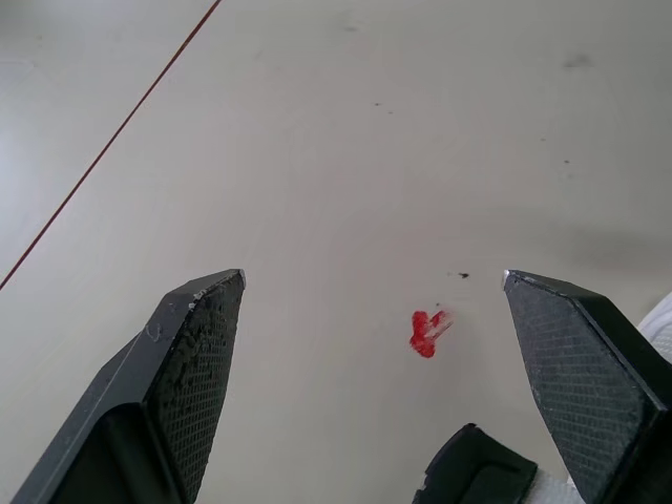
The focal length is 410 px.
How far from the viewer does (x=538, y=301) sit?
0.278 feet

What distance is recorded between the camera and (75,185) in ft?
0.489

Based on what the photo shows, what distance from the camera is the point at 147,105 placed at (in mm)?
161

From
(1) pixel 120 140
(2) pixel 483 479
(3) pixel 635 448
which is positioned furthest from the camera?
(1) pixel 120 140

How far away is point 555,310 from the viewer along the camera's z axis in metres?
0.078

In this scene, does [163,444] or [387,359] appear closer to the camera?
[163,444]

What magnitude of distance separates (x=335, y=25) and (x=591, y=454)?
0.551ft

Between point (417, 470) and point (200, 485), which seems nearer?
point (200, 485)

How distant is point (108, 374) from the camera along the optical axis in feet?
0.200

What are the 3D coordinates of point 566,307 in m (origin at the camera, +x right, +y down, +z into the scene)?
(0.041, 0.010, 0.074)

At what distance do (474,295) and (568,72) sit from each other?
93 mm

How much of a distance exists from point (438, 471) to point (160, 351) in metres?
0.068

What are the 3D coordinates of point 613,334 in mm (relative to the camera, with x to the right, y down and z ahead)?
(44, 13, 65)

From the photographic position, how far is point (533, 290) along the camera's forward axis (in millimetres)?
86

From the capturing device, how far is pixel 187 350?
6.7cm

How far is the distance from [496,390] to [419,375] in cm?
1.8

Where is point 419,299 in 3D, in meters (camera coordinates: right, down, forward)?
(0.022, 0.013, 0.115)

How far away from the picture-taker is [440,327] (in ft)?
0.360

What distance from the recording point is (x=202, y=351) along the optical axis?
73 mm

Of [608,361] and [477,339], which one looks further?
[477,339]

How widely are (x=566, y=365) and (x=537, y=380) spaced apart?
1.3 centimetres

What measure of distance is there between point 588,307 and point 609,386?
0.014 m

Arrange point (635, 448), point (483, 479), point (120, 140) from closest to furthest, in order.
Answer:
point (635, 448), point (483, 479), point (120, 140)
